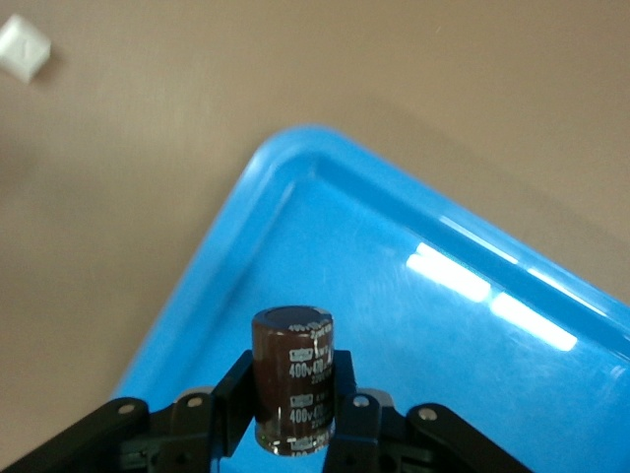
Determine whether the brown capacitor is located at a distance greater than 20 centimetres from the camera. no
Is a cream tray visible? no
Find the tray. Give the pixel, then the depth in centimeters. (217, 257), 21.5 centimetres
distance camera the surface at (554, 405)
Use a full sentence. Relative to the camera, the surface at (554, 405) sits at a depth of 24.4 centimetres.
